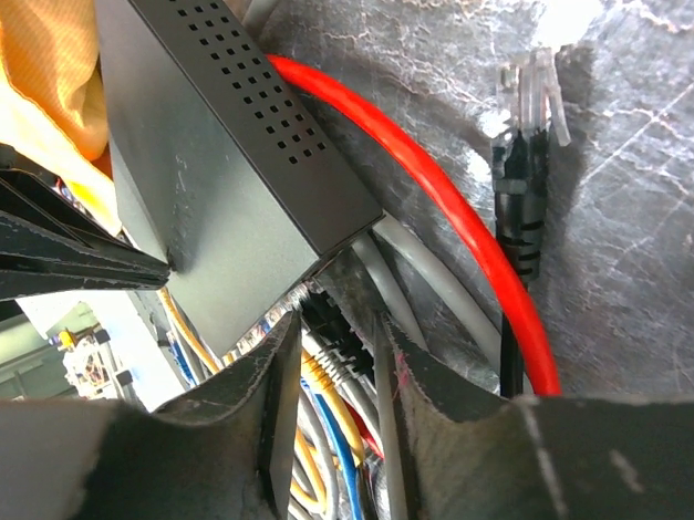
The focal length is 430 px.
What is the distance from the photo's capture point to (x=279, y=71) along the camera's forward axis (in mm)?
124

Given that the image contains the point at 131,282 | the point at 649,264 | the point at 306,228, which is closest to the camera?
the point at 649,264

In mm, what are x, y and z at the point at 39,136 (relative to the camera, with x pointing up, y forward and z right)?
(80, 276, -200)

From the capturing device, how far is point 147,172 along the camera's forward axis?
169 mm

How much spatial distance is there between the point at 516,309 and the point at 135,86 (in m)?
0.133

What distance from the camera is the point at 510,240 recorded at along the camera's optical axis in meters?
0.091

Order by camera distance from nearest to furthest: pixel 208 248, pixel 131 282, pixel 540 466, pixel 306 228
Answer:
pixel 540 466
pixel 306 228
pixel 208 248
pixel 131 282

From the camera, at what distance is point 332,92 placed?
116 millimetres

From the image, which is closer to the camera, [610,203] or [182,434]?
[182,434]

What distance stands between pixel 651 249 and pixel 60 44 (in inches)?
11.20

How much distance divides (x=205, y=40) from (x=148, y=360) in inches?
22.15

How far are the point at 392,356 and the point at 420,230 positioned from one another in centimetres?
3.8

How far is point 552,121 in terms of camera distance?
0.279 feet

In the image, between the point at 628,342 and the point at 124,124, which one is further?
the point at 124,124

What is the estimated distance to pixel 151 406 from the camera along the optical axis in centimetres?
76.4

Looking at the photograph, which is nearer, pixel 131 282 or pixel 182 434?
pixel 182 434

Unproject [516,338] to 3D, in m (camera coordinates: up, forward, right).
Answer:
(-0.017, 0.095, 0.037)

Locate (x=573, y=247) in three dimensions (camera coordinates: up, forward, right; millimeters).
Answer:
(3, 92, 48)

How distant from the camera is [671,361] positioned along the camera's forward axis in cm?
8.5

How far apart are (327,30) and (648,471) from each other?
12.4 centimetres

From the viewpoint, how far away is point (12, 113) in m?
0.250

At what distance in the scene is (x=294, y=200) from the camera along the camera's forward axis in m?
0.111

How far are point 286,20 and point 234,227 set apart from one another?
66 mm
